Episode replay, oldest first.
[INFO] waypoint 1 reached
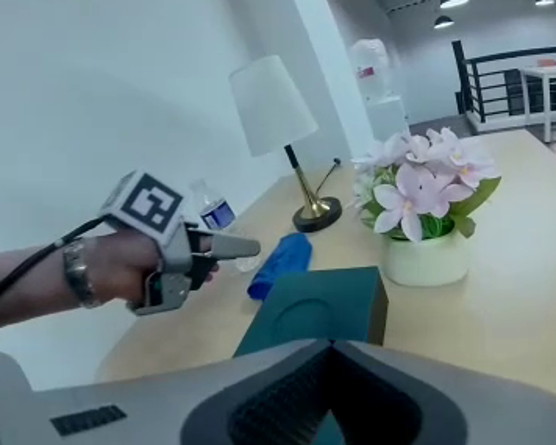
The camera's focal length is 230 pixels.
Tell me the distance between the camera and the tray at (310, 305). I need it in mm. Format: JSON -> {"value_mm": 273}
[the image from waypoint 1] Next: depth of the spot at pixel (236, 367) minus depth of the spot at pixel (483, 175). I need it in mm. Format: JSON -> {"value_mm": -108}
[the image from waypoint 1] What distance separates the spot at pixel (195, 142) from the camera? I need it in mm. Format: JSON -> {"value_mm": 807}
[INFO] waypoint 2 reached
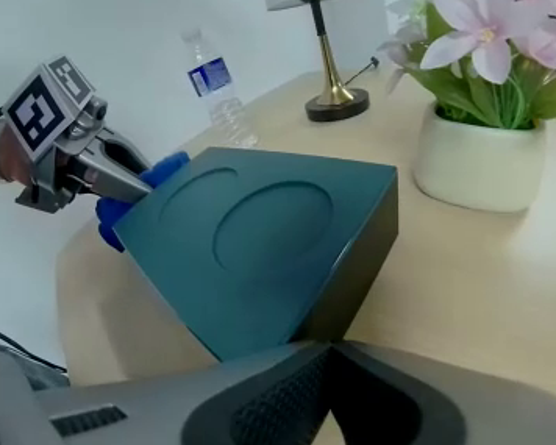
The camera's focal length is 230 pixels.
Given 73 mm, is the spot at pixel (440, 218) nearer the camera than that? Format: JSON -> {"value": false}
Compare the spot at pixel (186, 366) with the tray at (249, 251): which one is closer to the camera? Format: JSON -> {"value": "tray at (249, 251)"}
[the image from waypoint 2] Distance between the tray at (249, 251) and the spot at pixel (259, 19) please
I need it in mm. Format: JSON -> {"value_mm": 874}
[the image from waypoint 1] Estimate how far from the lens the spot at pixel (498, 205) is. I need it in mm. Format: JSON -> {"value_mm": 309}
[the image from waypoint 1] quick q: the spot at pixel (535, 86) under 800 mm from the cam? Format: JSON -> {"value": false}
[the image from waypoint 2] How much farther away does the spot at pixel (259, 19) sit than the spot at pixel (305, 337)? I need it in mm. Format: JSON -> {"value_mm": 563}
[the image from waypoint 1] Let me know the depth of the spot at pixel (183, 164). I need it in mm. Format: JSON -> {"value_mm": 771}
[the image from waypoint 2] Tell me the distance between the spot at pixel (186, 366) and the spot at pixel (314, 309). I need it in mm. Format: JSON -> {"value_mm": 139}
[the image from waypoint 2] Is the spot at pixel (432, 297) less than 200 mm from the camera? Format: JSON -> {"value": true}
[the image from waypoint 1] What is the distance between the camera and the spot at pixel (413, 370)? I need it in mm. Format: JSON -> {"value_mm": 62}
